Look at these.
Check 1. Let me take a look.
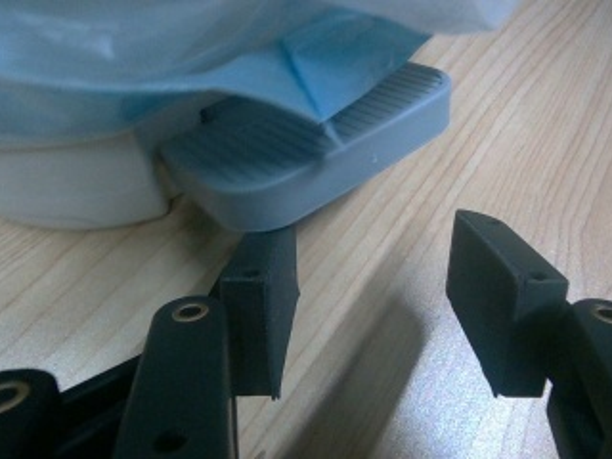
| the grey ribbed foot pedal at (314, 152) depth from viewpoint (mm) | 85 |
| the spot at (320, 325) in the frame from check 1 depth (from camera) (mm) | 109 |
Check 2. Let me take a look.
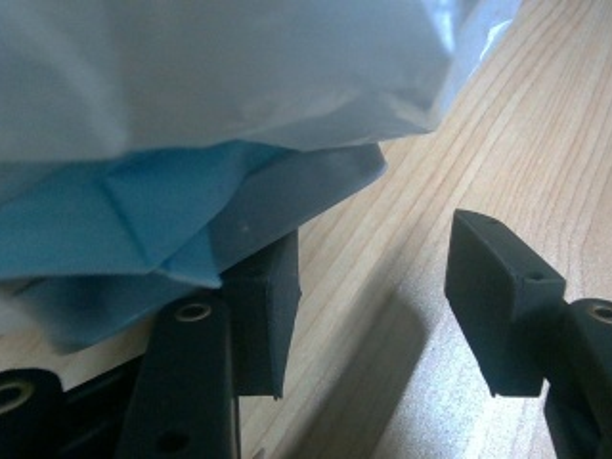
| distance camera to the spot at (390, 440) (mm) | 98 |
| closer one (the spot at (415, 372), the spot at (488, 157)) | spot at (415, 372) |
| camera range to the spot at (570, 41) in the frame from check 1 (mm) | 181 |
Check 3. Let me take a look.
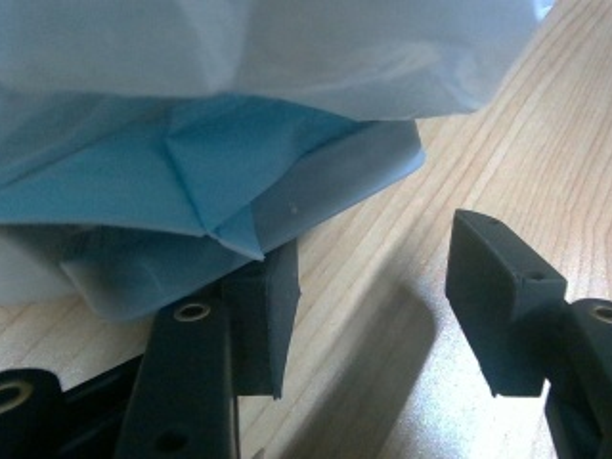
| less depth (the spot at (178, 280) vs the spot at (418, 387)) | spot at (178, 280) |
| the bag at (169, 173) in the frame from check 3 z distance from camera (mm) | 61 |
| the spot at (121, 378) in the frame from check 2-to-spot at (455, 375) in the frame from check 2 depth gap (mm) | 41 |
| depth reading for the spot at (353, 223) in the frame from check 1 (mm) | 125 |
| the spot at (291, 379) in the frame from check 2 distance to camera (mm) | 103 |
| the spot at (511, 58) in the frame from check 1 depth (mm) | 170 |
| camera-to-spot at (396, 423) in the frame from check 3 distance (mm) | 98 |
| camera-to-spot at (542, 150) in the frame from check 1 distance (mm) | 147 |
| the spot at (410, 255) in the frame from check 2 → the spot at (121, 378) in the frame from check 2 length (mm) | 82 |
